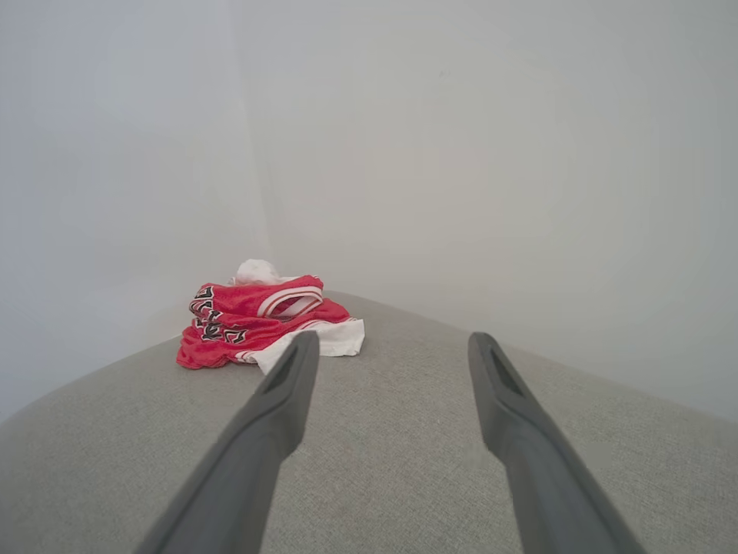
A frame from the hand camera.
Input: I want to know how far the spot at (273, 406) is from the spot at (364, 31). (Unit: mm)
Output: 712 mm.
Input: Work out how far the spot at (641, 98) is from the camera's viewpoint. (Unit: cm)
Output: 42.0 cm.
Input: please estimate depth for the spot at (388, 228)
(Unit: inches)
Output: 29.0 in.
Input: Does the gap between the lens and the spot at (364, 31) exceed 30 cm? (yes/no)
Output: Yes.
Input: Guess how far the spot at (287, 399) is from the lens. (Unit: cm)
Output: 8.5 cm.
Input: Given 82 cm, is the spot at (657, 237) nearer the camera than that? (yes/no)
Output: Yes.
